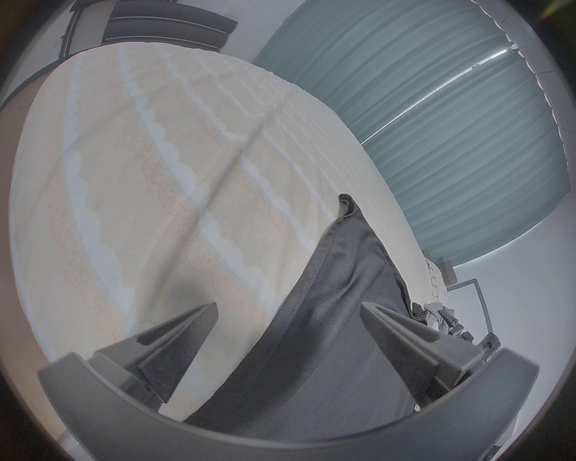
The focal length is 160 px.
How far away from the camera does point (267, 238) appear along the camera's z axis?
0.448 ft

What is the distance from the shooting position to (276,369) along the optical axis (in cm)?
8.5

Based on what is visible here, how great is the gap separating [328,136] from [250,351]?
52.7cm

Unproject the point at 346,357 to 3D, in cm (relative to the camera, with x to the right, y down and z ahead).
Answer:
(6.4, 13.6, 13.1)

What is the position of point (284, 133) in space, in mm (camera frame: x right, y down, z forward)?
(-5, -166, 240)

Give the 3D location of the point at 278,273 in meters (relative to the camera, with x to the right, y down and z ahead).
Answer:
(-0.008, 0.037, 0.129)

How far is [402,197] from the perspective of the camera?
127.2cm

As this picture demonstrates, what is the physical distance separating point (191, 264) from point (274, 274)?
0.212 feet

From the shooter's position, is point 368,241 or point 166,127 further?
point 368,241

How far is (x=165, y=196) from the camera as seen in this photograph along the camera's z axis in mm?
91

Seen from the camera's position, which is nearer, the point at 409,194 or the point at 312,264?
the point at 312,264

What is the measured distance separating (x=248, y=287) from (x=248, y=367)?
5.5 cm

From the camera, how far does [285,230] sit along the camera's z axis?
0.15 metres

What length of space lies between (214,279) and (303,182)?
0.17 m

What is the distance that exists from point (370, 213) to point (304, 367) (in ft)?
1.18

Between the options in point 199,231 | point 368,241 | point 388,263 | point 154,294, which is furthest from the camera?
point 388,263

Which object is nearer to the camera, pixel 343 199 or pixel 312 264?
pixel 312 264

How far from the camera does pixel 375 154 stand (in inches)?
49.00

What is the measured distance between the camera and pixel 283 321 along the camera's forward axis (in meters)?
0.11

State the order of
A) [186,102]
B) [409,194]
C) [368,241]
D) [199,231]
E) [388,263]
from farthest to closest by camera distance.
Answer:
[409,194] > [388,263] > [368,241] > [186,102] > [199,231]

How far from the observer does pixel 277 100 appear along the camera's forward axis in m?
0.29

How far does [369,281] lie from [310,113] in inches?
20.18

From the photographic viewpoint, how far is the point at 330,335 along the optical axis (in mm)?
125
